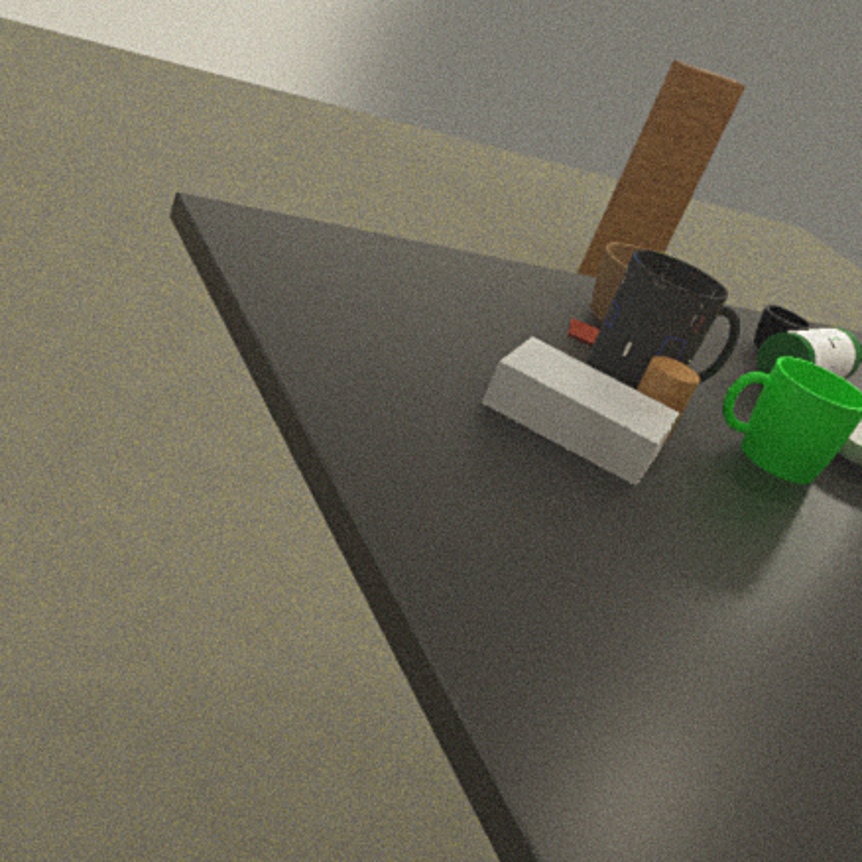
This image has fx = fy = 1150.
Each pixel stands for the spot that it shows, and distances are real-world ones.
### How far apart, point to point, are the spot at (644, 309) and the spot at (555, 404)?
6.2 in.

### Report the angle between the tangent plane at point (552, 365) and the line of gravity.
90°.

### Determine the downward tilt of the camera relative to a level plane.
26°.

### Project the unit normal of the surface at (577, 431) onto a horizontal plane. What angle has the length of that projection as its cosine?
0°.

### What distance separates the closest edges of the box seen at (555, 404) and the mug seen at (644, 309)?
2.2 in.

